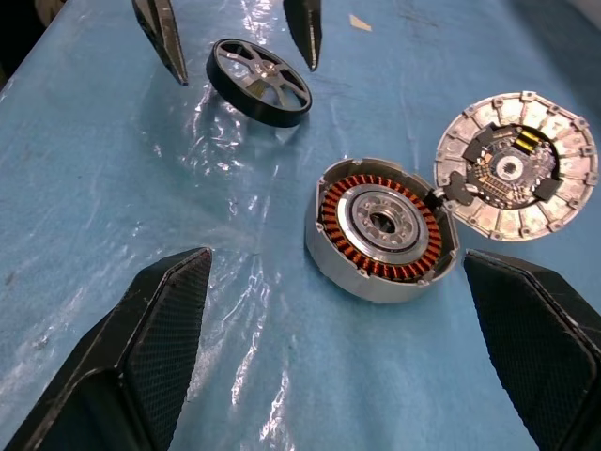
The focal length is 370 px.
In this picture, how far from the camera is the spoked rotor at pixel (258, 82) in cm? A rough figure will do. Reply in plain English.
The camera depth at the spoked rotor at pixel (258, 82) is 27 cm.
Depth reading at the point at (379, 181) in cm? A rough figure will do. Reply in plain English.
Measured from the camera, the point at (379, 181) is 25 cm away.
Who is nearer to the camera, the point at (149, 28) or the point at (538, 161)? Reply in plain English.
Of the two, the point at (149, 28) and the point at (538, 161), the one nearest the camera is the point at (149, 28).
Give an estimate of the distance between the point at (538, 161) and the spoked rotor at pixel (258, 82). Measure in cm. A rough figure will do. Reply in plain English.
The segment joining the point at (538, 161) and the spoked rotor at pixel (258, 82) has a length of 19 cm.
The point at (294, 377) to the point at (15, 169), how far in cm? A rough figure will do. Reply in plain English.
Measured point to point, the point at (294, 377) and the point at (15, 169) are 20 cm apart.
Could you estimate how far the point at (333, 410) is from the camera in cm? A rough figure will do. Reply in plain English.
From the lens, the point at (333, 410) is about 18 cm away.
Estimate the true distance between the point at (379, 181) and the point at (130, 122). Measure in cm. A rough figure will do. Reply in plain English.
In the real scene, the point at (379, 181) and the point at (130, 122) are separated by 18 cm, point to point.
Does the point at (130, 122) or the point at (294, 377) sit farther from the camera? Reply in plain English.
Comparing how far the point at (130, 122) and the point at (294, 377) are from the camera, the farther is the point at (130, 122).
